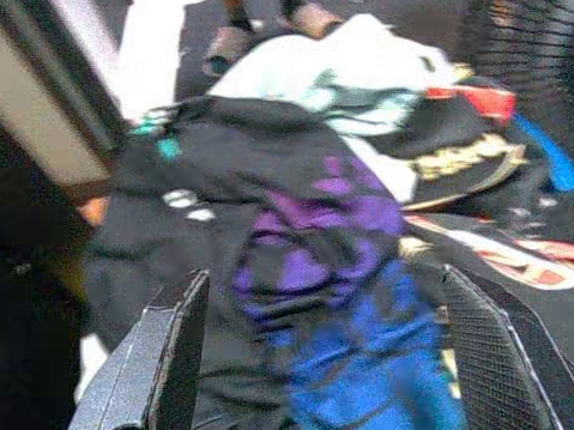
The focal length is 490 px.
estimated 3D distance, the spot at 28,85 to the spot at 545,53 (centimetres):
92
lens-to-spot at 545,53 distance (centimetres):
41
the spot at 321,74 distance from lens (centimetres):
31
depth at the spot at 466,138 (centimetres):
31
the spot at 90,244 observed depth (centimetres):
33
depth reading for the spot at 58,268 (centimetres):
40
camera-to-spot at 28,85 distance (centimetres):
96
